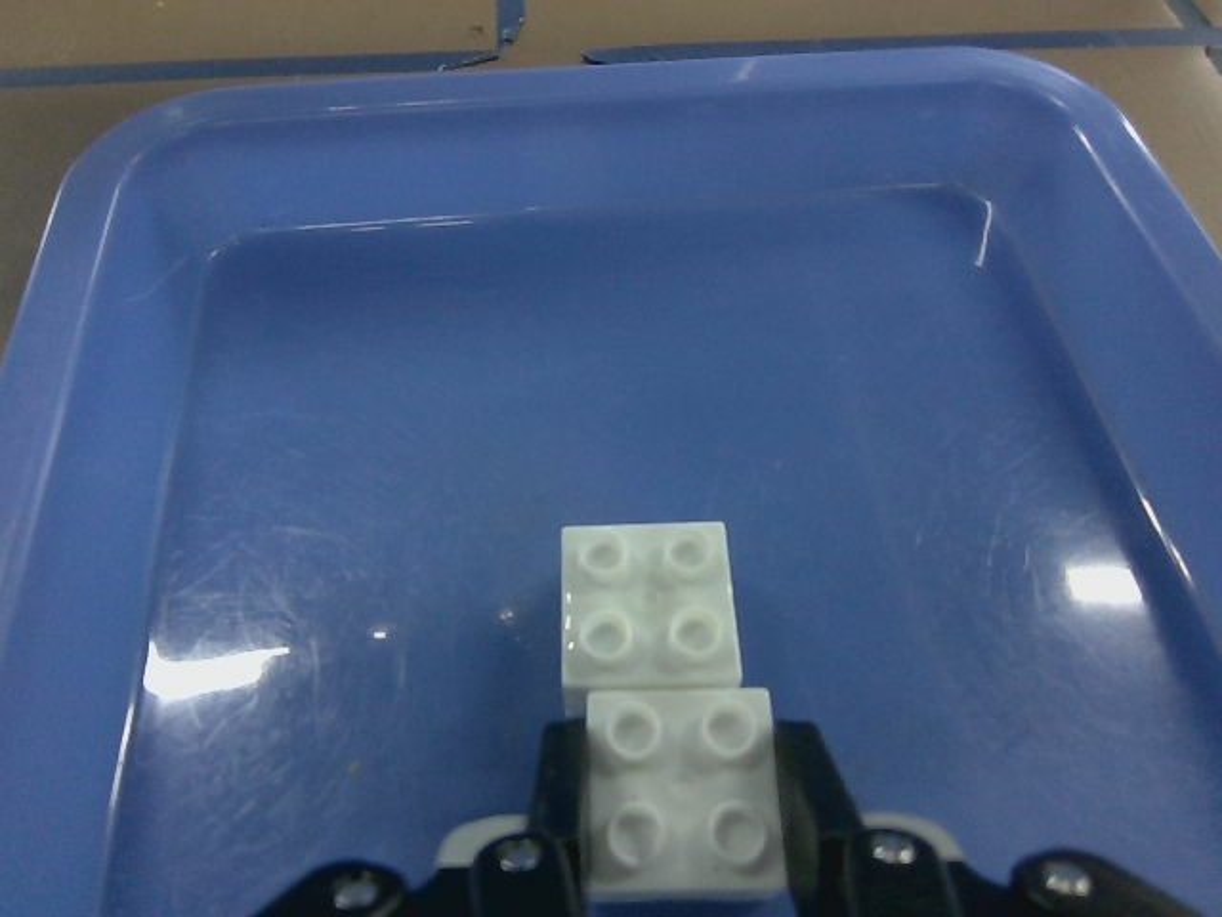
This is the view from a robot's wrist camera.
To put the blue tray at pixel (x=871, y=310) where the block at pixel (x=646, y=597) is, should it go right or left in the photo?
left

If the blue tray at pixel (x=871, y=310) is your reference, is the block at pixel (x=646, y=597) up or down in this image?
down

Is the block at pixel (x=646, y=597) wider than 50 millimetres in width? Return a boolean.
False

